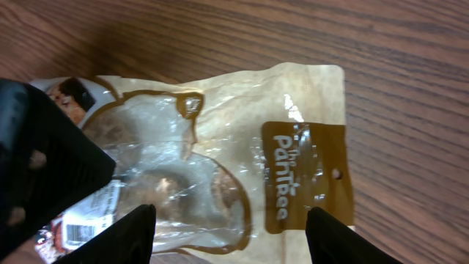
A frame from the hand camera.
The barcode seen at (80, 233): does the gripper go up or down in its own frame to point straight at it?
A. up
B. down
B
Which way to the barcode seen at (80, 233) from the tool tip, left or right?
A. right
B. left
B
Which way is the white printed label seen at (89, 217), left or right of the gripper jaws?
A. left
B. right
A
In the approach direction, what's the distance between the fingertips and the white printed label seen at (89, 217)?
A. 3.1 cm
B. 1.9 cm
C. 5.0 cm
C
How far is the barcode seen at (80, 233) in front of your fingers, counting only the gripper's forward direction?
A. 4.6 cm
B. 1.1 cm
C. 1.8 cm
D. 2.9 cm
A
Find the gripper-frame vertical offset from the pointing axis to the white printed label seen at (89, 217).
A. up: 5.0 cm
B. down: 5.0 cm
B
